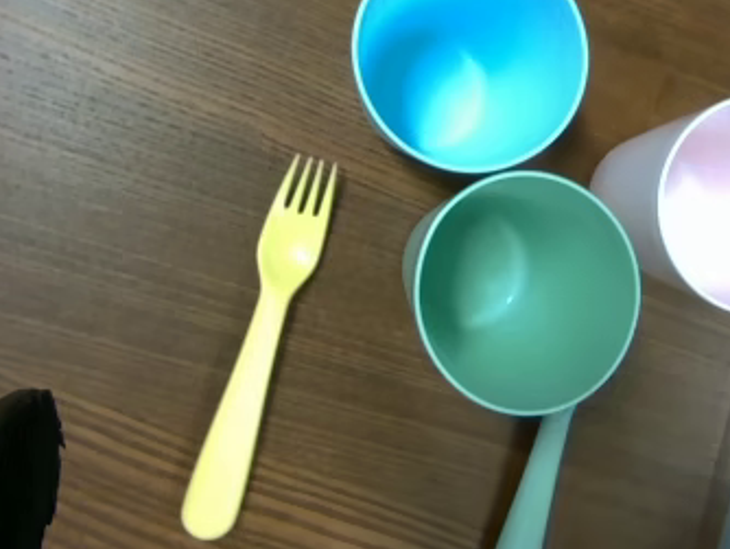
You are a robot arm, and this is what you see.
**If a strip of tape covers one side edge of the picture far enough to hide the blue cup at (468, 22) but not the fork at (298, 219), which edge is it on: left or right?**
right

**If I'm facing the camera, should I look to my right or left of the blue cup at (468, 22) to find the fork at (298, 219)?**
right

